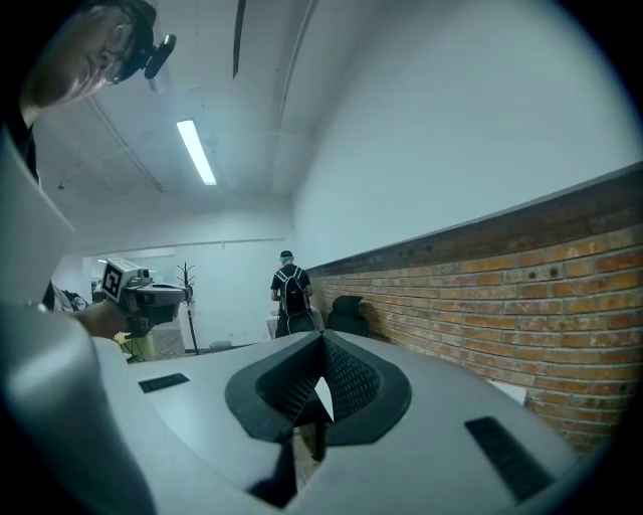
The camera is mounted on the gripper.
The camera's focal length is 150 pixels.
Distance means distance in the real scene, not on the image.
The spot at (451, 285) lies at a distance from the spot at (258, 146) of about 2.61 m.
The image puts the spot at (397, 183) at a depth of 0.67 m.
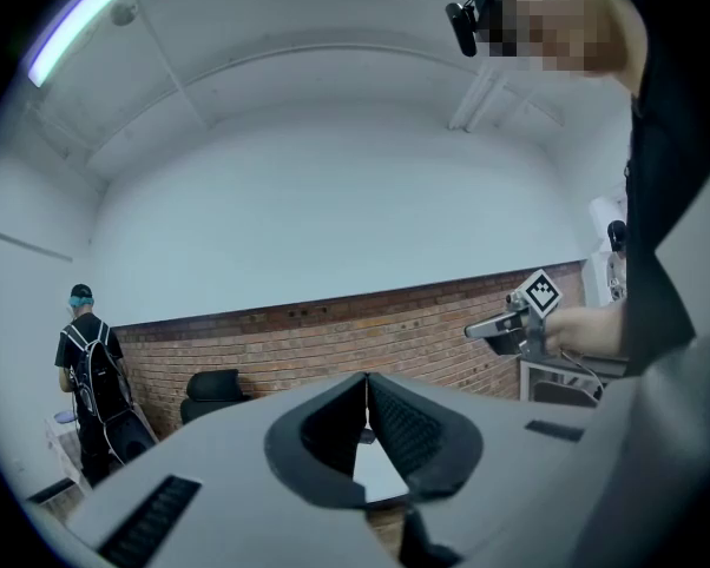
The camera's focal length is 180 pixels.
The spot at (334, 146) lies at a distance from the spot at (428, 246) of about 0.92 m.
The image puts the spot at (217, 408) at a depth of 0.70 m.
